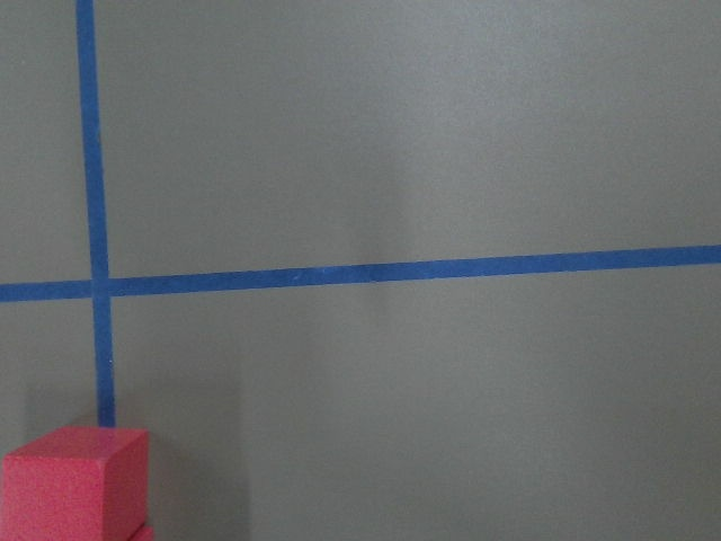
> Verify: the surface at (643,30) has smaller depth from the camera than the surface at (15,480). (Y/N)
N
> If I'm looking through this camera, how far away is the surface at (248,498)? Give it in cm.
28.5
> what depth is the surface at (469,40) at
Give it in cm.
28.6
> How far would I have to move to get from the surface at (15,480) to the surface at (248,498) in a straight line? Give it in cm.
11.2
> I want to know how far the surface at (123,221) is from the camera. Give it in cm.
28.9
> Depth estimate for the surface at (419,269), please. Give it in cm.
28.5
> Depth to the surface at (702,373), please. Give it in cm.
28.1
